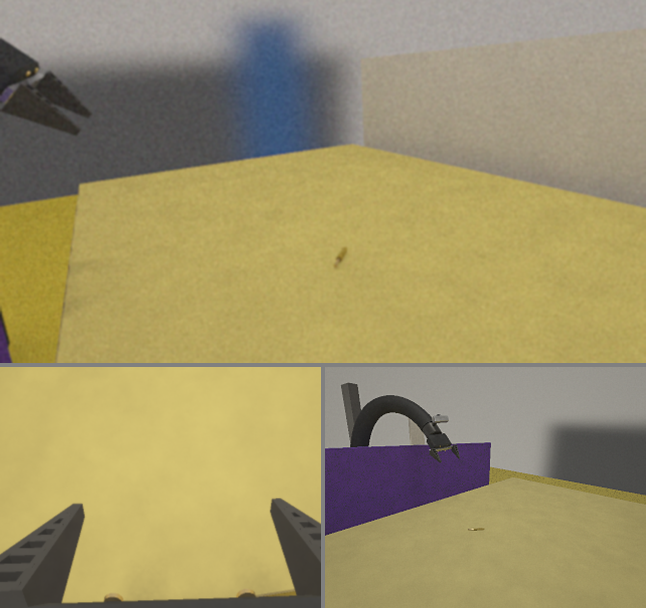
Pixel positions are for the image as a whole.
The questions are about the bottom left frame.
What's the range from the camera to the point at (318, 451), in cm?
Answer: about 32.6cm
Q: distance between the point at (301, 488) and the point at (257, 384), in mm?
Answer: about 130mm
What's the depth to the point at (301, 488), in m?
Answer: about 0.319m
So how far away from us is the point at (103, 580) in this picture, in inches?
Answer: about 12.9in
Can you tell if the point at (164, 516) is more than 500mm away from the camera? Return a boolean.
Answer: false
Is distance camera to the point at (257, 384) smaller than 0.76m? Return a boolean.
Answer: true
